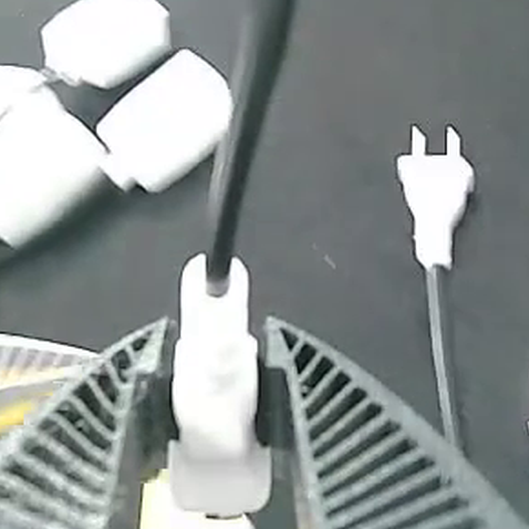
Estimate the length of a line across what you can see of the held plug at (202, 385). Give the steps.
Real span ≈ 1.2 cm
Edge pixels: (172, 385), (258, 385)
Apparent span = 258 − 172 = 86 px
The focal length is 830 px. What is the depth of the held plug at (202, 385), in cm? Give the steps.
Distance from the camera = focal length × real span / apparent span = 830 × 1.2 / 86 = 11.6 cm
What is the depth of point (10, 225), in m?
0.30
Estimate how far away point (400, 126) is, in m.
0.32
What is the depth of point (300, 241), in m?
0.30
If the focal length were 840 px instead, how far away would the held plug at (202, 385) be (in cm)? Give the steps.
Distance from the camera = focal length × real span / apparent span = 840 × 1.2 / 86 = 11.7 cm
